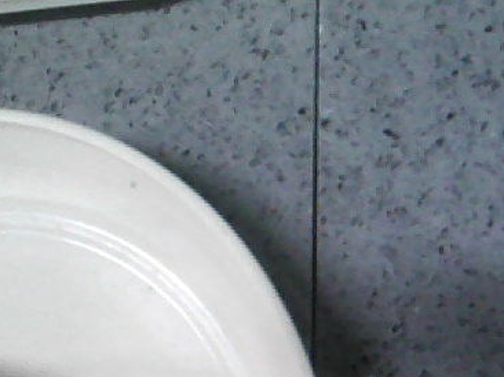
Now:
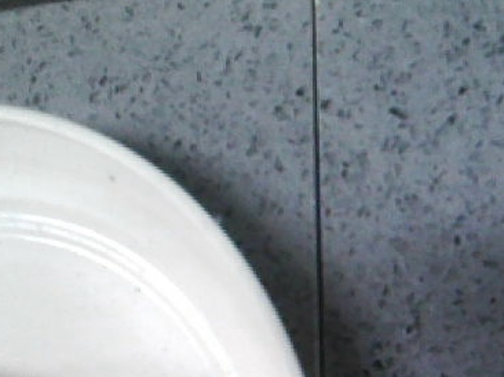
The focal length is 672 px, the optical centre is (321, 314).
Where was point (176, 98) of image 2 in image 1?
[187, 111]
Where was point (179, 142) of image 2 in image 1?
[188, 151]
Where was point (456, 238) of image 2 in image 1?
[440, 248]
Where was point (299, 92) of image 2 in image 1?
[301, 111]
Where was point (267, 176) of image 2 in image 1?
[269, 186]
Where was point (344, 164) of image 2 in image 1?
[341, 177]
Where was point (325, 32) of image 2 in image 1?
[327, 58]
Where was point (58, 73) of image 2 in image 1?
[76, 83]
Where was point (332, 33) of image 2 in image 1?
[333, 60]
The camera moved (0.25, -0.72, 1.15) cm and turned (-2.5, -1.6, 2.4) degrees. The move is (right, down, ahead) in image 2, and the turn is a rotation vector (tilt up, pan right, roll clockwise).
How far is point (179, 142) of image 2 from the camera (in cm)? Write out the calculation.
Match in image 1: (188, 151)
Lens distortion: small
Corrected for the turn = (188, 151) rotated by (2.5, 1.6, -2.4) degrees = (199, 126)
Disparity in x = 199 - 179 = 20 px
Pixels from centre = 199 - 321 = -122 px
Depth = (focal length × move right - pixels from centre × move ahead) / disparity = (672 × 0.25 - (-122) × 1.15) / 20 = (168 - (-140.3)) / 20 = 308.3 / 20 = 15.4 cm
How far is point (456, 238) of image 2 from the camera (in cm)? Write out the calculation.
Match in image 1: (440, 248)
Lens distortion: small
Corrected for the turn = (440, 248) rotated by (2.5, 1.6, -2.4) degrees = (457, 212)
Disparity in y = 212 - 238 = -26 px
Pixels from centre = 212 - 314 = -102 px
Depth = (focal length × move down - pixels from centre × move ahead) / disparity = (672 × (-0.72) - (-102) × 1.15) / (-26) = (-483.84 - (-117.3)) / (-26) = -366.54 / (-26) = 14.1 cm
